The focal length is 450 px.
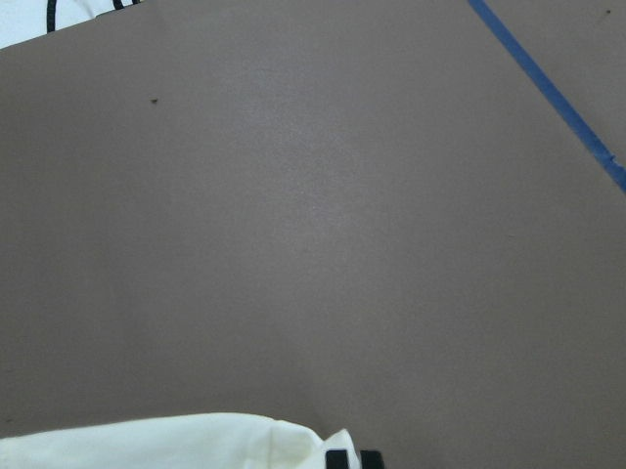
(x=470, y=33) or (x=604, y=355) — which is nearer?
(x=604, y=355)

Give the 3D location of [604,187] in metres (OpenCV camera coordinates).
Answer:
(0.160, -0.025, 0.248)

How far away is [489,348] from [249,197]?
142 millimetres

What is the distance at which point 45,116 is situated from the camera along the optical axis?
0.864 ft

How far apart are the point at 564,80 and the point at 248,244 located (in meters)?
0.22

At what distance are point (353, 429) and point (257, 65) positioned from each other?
21.3cm

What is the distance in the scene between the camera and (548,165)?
9.98 inches

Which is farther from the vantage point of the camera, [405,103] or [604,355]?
[405,103]

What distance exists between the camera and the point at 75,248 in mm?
232

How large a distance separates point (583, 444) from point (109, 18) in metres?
0.36

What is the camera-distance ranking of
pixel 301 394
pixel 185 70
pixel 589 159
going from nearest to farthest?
pixel 301 394
pixel 589 159
pixel 185 70

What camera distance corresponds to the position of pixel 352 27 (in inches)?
11.53

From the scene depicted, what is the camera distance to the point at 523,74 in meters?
0.28

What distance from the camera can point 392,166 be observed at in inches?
9.94

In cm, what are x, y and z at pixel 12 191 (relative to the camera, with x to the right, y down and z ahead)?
(-16.4, -2.3, 24.4)

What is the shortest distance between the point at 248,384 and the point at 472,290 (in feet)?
0.39

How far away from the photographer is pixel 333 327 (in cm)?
21.7

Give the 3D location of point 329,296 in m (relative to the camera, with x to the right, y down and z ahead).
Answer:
(0.007, 0.031, 0.223)

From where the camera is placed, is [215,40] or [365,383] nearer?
[365,383]

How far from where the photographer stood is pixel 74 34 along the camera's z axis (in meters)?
0.29

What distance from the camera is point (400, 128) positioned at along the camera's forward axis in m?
0.26

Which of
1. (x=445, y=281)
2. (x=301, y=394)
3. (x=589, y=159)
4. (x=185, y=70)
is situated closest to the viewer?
(x=301, y=394)

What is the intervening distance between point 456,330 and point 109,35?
0.27 m
